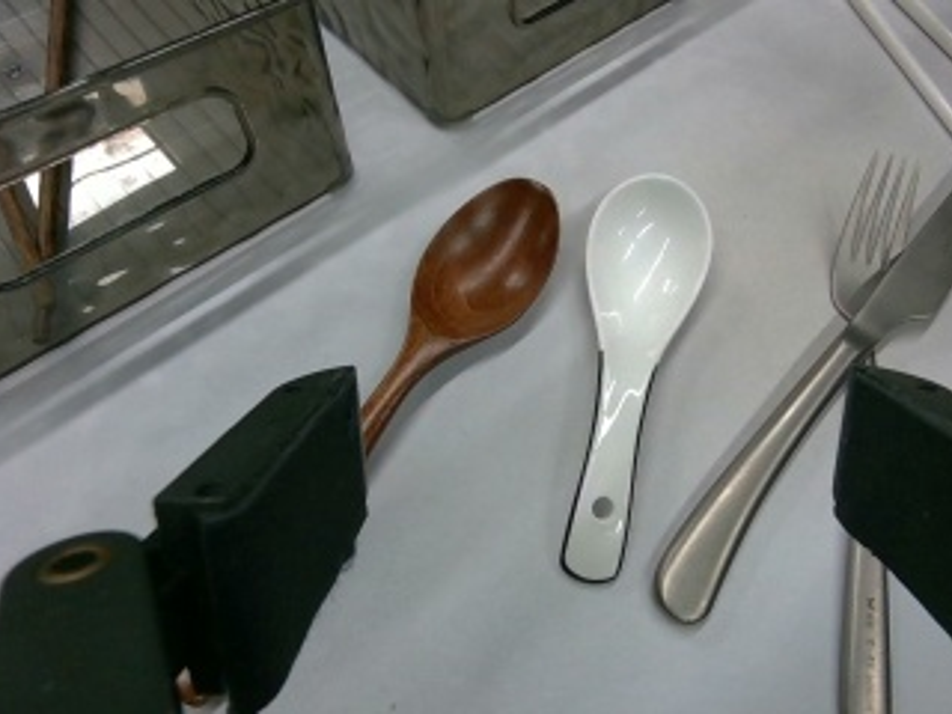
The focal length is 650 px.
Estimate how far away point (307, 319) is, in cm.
21.5
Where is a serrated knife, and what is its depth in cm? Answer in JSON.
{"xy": [908, 293], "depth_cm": 22.7}
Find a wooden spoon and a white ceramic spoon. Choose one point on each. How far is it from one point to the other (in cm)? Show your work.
Wooden spoon: pixel (477, 275), depth ≈ 21.1 cm
White ceramic spoon: pixel (635, 298), depth ≈ 21.4 cm
Gap across the image ≈ 5.2 cm
Depth gap = 21.4 − 21.1 = 0.3 cm
Total distance = √(gap across the image² + depth gap²) = √(5.2² + 0.3²) = 5.2 cm
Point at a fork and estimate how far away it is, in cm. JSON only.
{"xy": [873, 224], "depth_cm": 25.0}
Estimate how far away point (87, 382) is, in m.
0.20
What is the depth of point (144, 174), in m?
0.23
